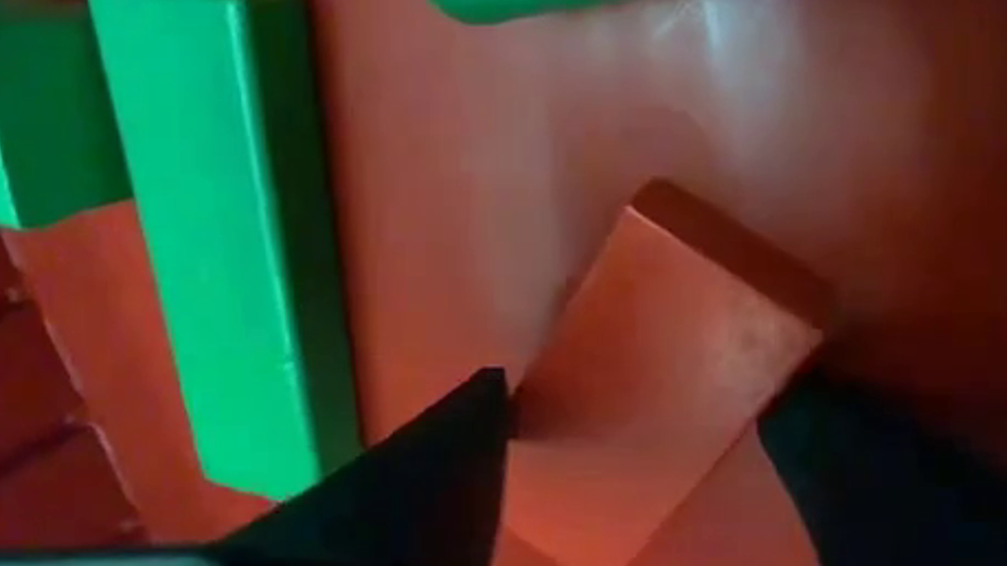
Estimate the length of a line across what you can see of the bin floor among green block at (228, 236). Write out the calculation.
Physical size ~ 3.2 cm
Opposite edges: (147, 249), (332, 221)
Size in the image = sqrt((332 - 147)**2 + (249 - 221)**2) = 187 px
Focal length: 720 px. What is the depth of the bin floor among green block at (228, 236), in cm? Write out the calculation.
Distance = focal length * physical size / size in the image = 720 * 3.2 / 187 = 12.3 cm
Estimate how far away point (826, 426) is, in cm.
9.1
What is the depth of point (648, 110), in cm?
9.9
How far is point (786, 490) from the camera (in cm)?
11.6
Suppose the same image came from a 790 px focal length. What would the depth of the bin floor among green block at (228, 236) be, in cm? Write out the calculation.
Distance = focal length * physical size / size in the image = 790 * 3.2 / 187 = 13.5 cm
